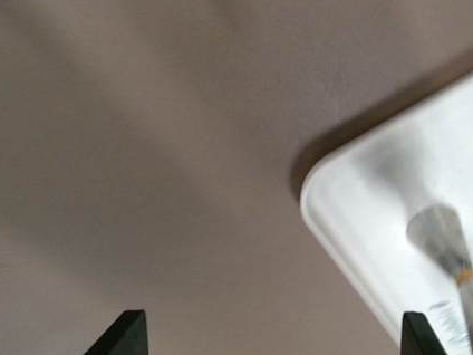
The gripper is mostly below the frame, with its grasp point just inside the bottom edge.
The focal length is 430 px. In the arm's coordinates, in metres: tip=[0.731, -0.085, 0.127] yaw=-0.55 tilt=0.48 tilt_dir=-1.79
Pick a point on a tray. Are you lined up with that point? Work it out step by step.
Tray: at (386, 202)
Going straight down, the gripper lands at: (250, 172)
Gap right in the picture ≈ 0.091 m
Gap up in the picture ≈ -0.034 m
Picture right, in the arm's axes = (cos(yaw), sin(yaw)) = (cos(-0.55), sin(-0.55)) = (0.853, -0.523)
Picture up, in the arm's axes = (-sin(yaw), cos(yaw)) = (0.523, 0.853)
Move = gap right * picture right + gap up * picture up = 0.091 * (0.853, -0.523) + (-0.034) * (0.523, 0.853) = (0.060, -0.077) m
New position = tip + move = (0.731, -0.085) + (0.060, -0.077) = (0.791, -0.162) m
Length of the move = sqrt(0.060^2 + (-0.077)^2) = 0.098 m
Lined up (within 0.02 m)? 0.098 >= 0.02, so no
